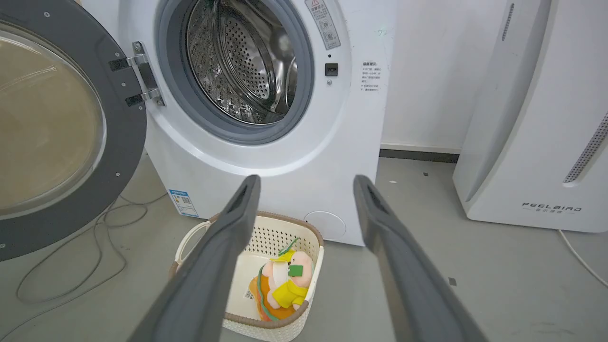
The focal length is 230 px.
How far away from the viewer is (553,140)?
492 mm

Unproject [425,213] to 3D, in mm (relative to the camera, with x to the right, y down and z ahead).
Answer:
(398, 147, 746)

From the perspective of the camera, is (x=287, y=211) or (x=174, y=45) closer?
(x=174, y=45)

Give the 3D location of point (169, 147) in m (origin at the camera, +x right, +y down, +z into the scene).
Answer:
(-0.347, -0.054, 0.606)

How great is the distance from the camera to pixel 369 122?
0.424m

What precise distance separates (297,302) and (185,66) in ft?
1.882

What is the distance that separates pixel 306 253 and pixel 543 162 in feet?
1.957

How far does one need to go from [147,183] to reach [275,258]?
0.724m

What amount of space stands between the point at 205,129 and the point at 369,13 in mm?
426

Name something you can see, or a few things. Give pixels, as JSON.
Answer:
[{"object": "cable", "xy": [71, 266]}]

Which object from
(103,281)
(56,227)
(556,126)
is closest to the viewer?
(56,227)

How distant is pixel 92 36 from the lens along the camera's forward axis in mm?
399

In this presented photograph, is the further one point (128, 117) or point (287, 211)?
point (287, 211)

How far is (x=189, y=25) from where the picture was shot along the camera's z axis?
0.498 meters

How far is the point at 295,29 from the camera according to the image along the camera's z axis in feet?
1.261

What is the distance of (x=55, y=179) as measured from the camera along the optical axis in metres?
0.379

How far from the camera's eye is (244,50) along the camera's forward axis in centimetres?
72.8

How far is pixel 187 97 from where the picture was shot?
1.764 ft
